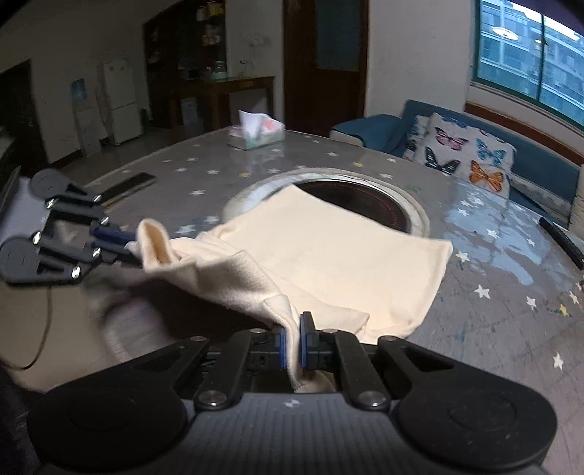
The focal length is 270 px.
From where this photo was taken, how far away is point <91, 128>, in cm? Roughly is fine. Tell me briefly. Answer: The range from the camera to point <91, 128> is 303 cm.
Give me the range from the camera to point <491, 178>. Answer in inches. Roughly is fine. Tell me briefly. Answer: Point <491, 178> lies at roughly 45 in from the camera.
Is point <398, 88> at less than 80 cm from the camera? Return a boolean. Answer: False
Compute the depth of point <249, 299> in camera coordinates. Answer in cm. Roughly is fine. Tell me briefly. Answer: The camera is separated from point <249, 299> by 16 cm.
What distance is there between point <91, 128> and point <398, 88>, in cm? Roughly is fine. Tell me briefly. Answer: distance from point <91, 128> to point <398, 88> is roughly 423 cm
